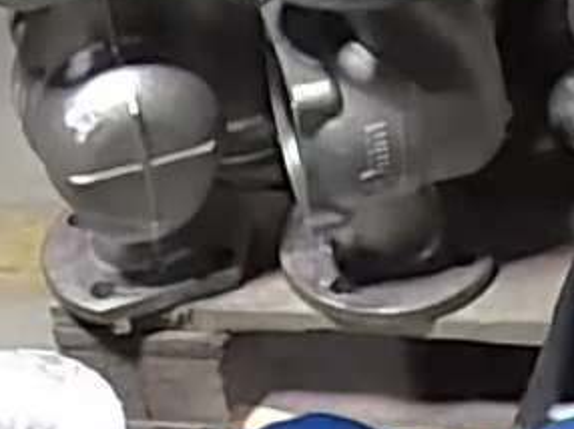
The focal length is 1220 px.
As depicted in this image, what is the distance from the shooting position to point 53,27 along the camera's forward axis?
30.32 inches

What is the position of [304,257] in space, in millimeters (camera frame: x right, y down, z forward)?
(13, 31, 898)

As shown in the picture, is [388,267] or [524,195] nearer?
[388,267]

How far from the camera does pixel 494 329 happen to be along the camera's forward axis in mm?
865

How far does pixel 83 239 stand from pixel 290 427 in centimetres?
64.1

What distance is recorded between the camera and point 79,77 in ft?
2.562

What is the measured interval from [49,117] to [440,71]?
0.252 metres

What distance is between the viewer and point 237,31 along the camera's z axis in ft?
3.182

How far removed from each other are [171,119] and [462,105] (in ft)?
0.620

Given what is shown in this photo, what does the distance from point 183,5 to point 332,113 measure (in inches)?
7.57

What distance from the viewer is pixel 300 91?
2.464 feet

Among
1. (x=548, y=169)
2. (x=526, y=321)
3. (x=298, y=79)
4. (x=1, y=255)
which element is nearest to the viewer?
(x=298, y=79)

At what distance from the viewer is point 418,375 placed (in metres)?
0.926

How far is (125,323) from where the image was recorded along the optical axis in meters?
0.908

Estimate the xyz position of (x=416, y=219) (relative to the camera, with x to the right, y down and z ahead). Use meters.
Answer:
(0.091, 0.003, 0.865)

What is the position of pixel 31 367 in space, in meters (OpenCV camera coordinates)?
(-0.148, 0.088, 0.712)

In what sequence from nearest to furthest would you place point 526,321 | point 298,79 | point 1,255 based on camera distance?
point 298,79, point 526,321, point 1,255

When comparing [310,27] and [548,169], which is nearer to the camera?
[310,27]

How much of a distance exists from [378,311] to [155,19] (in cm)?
25.6

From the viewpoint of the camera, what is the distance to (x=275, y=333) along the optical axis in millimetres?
912

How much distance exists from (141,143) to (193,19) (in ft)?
0.562

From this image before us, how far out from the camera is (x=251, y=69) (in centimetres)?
100.0
